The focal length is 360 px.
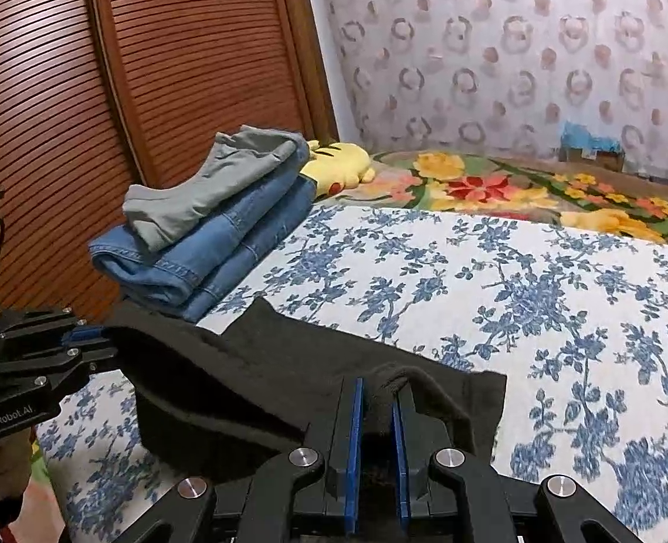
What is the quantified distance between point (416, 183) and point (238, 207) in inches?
37.02

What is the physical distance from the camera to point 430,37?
64.95 inches

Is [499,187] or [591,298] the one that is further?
[499,187]

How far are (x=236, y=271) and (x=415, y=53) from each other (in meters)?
1.912

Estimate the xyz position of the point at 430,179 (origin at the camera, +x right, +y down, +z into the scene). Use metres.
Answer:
(0.332, -0.329, 1.236)

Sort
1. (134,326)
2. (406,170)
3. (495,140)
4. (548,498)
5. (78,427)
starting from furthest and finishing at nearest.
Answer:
(495,140)
(406,170)
(78,427)
(134,326)
(548,498)

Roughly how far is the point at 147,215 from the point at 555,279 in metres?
0.390

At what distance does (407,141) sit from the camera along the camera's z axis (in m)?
2.115

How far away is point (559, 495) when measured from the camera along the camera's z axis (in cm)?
5.4

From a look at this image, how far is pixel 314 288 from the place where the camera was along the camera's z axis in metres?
0.348

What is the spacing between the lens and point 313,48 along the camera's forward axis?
1903mm

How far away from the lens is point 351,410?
0.095m

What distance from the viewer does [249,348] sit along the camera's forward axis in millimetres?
280

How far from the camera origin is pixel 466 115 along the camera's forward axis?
5.944ft

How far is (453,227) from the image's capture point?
37.7 centimetres

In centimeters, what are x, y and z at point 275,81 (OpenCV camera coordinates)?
(-21.2, -65.0, 113.1)

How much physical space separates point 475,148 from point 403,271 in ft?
6.095

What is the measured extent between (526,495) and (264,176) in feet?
1.308

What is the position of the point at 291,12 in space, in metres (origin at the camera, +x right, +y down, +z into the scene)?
(-0.181, -0.949, 1.090)

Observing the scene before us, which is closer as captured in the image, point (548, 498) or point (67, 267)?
point (548, 498)

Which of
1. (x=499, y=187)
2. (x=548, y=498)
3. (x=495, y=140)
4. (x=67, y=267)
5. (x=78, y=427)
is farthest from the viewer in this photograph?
(x=495, y=140)

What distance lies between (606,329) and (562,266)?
0.084 meters
